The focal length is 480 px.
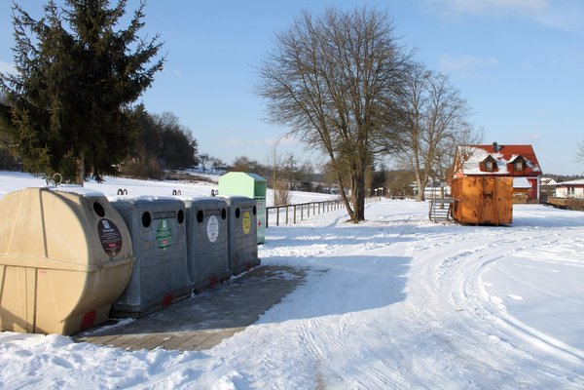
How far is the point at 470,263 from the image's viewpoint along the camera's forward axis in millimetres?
10898

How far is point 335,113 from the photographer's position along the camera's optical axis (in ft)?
72.2

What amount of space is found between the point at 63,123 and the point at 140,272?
21.5ft

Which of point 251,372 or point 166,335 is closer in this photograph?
point 251,372

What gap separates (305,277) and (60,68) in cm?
722

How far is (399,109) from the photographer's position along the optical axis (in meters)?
21.3

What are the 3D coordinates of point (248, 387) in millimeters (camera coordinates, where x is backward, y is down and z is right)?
(-3838, 1549, -349)

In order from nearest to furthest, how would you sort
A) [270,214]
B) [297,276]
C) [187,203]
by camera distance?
1. [187,203]
2. [297,276]
3. [270,214]

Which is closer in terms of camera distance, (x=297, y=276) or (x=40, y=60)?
(x=297, y=276)

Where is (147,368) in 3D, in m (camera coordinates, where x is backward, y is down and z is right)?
(-4.18, 1.52, -1.27)

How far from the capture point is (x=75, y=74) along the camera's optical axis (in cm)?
1105

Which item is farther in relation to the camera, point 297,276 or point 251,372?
point 297,276

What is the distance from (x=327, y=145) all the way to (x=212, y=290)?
50.2 ft

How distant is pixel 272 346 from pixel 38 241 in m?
2.77

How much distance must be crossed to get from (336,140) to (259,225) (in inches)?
384

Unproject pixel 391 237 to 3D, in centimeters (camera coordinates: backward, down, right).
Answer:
(-1636, 145, 343)

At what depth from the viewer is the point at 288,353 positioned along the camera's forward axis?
4727 millimetres

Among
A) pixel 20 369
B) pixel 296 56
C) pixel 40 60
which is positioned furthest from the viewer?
pixel 296 56

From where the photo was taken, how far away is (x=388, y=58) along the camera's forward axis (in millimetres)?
21406

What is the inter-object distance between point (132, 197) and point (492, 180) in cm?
2069

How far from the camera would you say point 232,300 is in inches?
276

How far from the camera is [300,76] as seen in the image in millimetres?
21781

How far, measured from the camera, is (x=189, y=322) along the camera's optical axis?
19.1 ft
